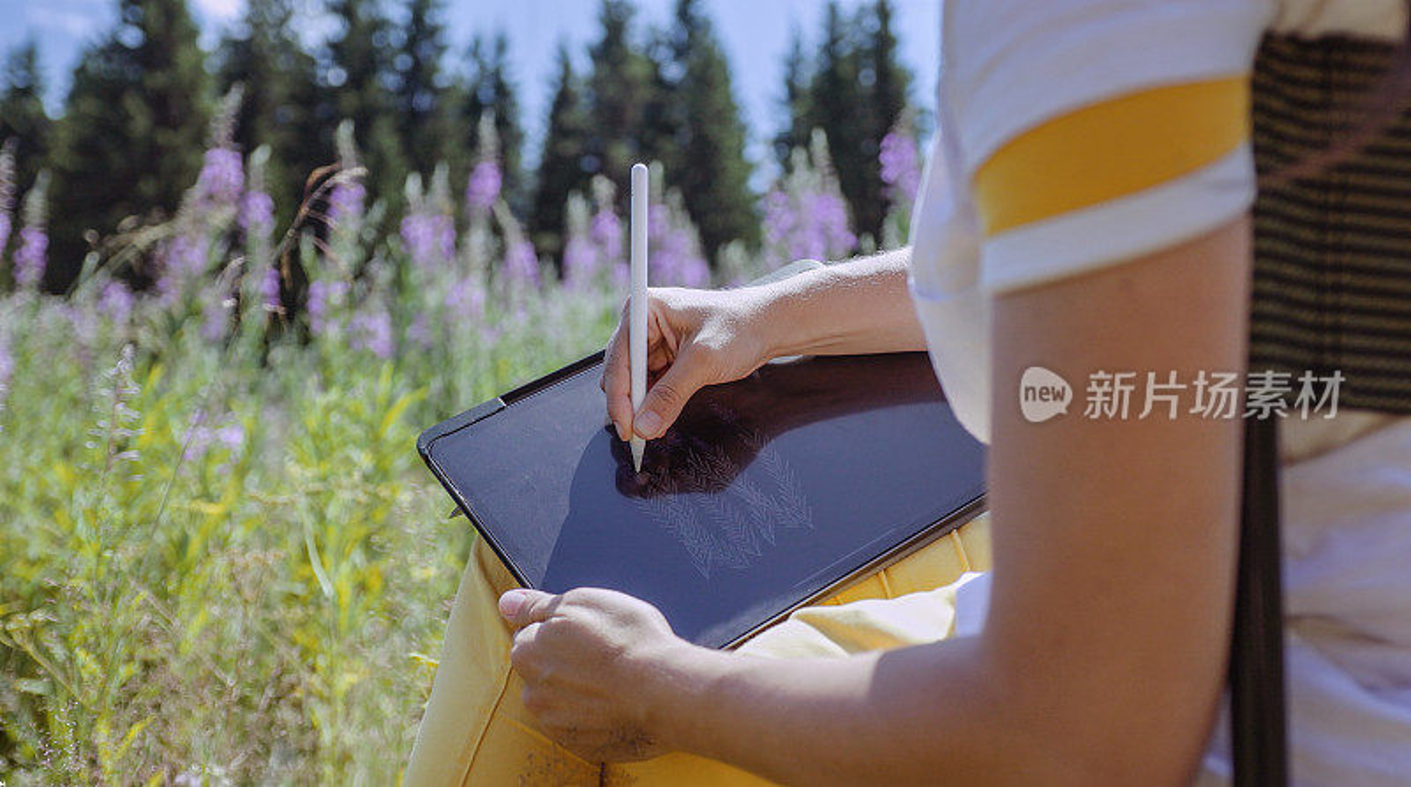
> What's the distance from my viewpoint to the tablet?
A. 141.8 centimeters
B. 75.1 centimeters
B
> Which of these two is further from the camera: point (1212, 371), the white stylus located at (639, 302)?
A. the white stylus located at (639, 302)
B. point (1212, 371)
A
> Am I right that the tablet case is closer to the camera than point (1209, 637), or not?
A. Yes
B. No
B
